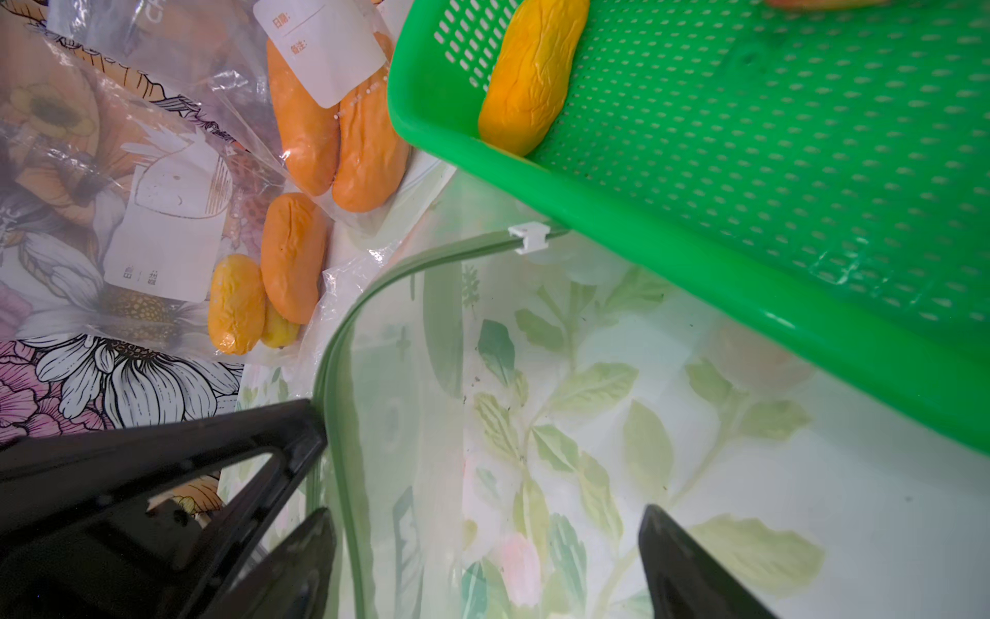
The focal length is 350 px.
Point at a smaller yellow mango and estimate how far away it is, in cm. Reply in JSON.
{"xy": [280, 334], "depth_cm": 42.5}
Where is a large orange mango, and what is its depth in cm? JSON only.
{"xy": [531, 74], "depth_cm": 22.8}
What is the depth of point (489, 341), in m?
0.268
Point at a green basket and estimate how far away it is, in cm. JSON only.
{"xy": [764, 149], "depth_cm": 17.8}
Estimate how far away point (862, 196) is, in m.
0.154
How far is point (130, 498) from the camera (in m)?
0.090
